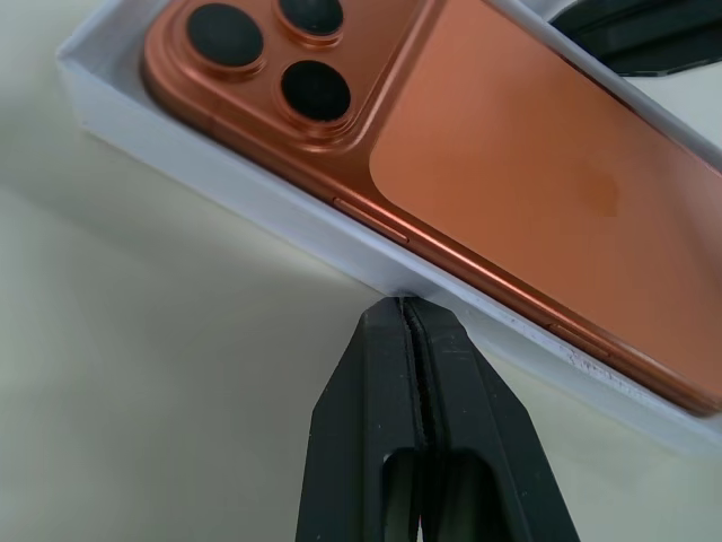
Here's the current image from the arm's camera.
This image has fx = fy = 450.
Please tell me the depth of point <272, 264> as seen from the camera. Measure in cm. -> It's roughly 10.0 cm from the lens.
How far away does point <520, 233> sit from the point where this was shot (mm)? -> 92 mm.
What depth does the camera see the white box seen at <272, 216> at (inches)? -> About 3.6 in.
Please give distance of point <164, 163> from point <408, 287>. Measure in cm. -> About 5.6 cm, straight-line.
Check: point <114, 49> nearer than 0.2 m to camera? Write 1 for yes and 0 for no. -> 1
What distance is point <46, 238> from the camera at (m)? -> About 0.087 m from the camera.
